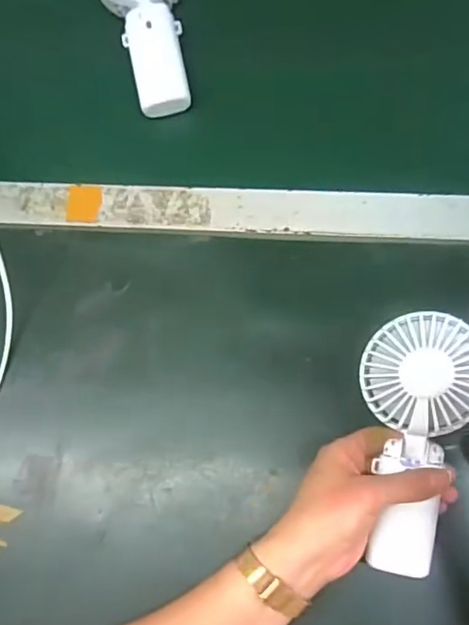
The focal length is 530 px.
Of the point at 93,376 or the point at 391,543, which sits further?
the point at 93,376

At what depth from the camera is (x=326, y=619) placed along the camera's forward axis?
372 mm

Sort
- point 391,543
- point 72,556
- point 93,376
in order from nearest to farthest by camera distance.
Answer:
point 391,543, point 72,556, point 93,376

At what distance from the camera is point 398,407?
0.36 m

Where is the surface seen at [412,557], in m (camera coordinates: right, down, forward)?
(0.125, 0.171, 0.349)

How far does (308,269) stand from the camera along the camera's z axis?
443 millimetres

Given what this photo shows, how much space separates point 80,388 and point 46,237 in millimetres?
137

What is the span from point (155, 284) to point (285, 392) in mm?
144

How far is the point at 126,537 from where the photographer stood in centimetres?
39.3

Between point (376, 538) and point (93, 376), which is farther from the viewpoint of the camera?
point (93, 376)

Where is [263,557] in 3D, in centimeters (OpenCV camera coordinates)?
(1.9, 15.9, 32.4)

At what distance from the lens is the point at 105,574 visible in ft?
1.26

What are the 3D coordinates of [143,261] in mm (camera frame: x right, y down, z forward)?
(-79, -42, 468)

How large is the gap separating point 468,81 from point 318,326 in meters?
0.50

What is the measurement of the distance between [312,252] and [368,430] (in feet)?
0.50

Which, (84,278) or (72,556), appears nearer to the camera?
(72,556)

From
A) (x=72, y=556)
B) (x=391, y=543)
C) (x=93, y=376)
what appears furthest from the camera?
(x=93, y=376)

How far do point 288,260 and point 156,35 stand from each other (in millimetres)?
232

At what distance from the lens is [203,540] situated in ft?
1.28

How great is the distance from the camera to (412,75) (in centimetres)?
78.7

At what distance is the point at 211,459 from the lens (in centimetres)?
41.6

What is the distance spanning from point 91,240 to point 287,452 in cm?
24.9

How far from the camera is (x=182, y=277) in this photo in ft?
1.51
